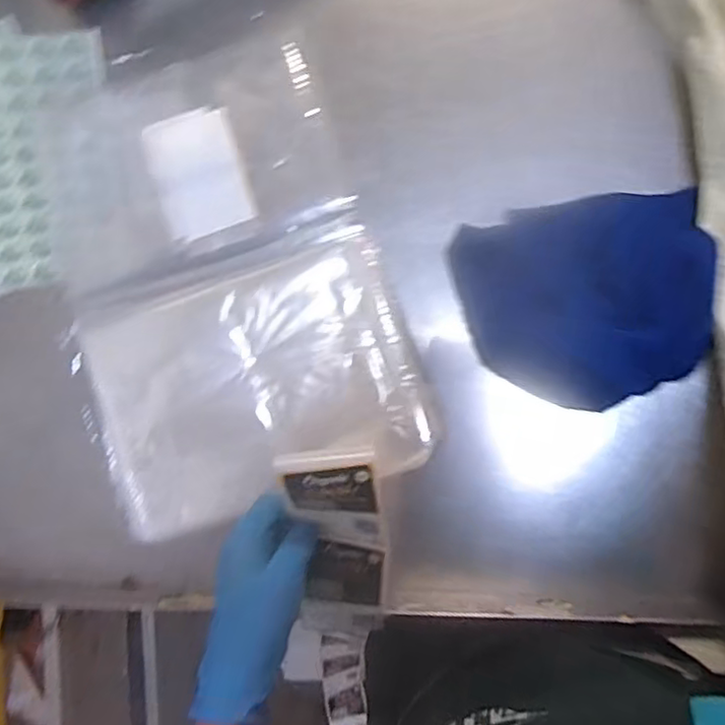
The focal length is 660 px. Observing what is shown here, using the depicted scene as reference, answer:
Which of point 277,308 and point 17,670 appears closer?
point 277,308

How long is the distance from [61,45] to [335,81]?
23.5 cm

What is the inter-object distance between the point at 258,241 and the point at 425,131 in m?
0.170

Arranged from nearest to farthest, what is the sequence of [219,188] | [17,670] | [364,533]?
1. [364,533]
2. [219,188]
3. [17,670]

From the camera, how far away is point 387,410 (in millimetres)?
536

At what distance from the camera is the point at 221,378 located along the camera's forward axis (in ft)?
1.789

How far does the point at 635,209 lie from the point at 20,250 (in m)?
0.506

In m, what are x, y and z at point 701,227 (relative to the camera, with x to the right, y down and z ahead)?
(0.243, -0.097, 0.478)

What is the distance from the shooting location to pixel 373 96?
0.545m

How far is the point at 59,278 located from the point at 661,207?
49.0 centimetres

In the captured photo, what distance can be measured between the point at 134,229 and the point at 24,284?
0.109 meters

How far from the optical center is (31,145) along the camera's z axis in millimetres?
560

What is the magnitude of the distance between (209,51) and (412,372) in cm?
32.0

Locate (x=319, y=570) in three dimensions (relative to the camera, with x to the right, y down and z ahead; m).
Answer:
(-0.032, 0.152, 0.500)

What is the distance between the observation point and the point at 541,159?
0.553 m

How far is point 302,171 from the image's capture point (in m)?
0.542

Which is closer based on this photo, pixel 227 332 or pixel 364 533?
pixel 364 533

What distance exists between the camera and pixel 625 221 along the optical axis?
494 millimetres

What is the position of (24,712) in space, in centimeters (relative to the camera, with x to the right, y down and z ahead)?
(-46.0, 47.4, 92.4)

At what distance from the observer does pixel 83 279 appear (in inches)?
22.18

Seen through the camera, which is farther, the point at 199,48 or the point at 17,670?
the point at 17,670

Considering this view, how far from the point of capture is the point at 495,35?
534 millimetres

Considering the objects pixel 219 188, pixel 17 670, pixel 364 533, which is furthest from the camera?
pixel 17 670
